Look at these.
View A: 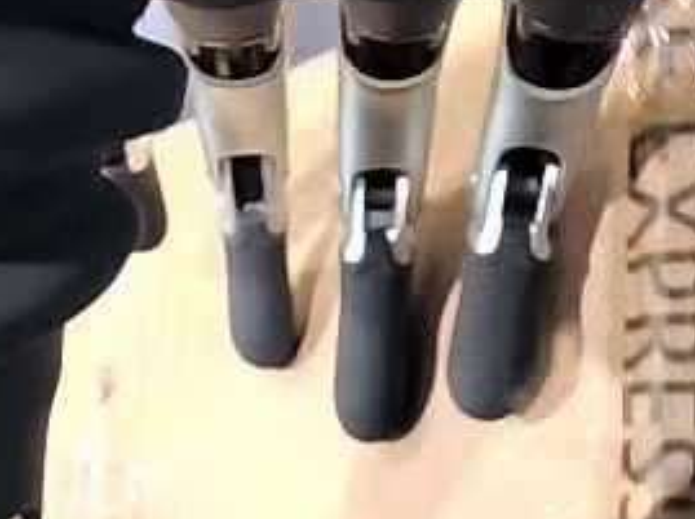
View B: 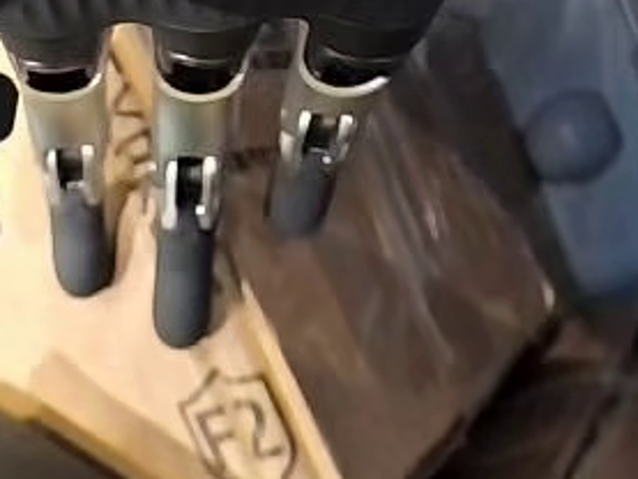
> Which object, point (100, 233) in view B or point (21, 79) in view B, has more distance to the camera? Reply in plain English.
That's point (100, 233) in view B.
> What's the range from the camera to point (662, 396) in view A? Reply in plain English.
It's roughly 13.5 centimetres from the lens.
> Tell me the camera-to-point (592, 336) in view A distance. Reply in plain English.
It's 14.6 centimetres away.
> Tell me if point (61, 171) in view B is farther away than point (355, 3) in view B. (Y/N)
Y
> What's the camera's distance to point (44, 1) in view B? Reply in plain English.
Its depth is about 8.7 centimetres.
